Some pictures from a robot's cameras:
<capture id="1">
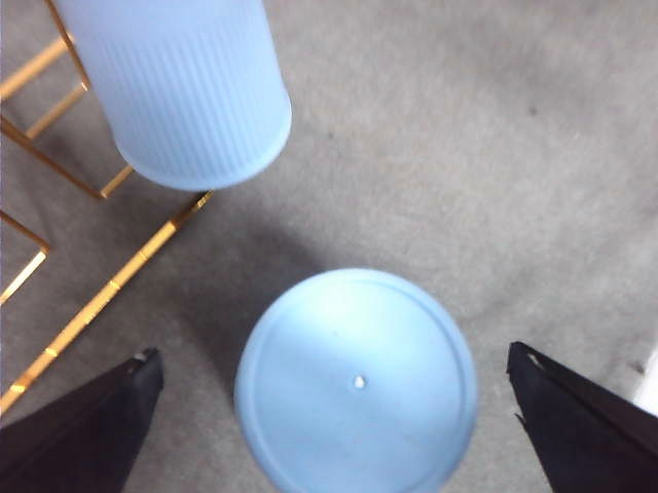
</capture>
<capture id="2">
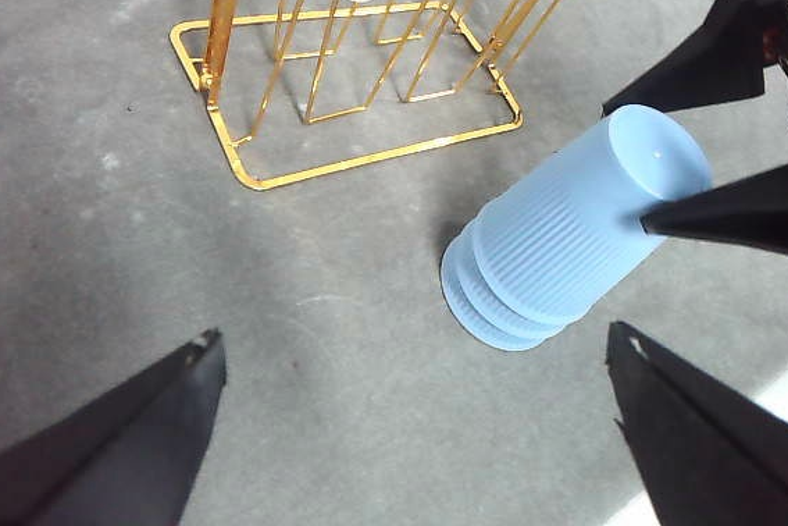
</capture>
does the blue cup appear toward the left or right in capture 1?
left
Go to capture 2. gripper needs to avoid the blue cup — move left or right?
left
